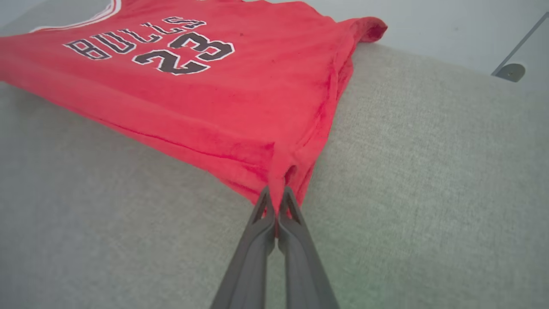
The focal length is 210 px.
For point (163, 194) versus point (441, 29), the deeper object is point (441, 29).
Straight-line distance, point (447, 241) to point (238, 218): 14.8cm.
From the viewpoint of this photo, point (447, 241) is 14.4cm away.
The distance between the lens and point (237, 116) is 17.4cm.
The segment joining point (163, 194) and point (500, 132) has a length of 30.4cm.
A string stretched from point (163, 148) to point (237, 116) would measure 6.3cm.
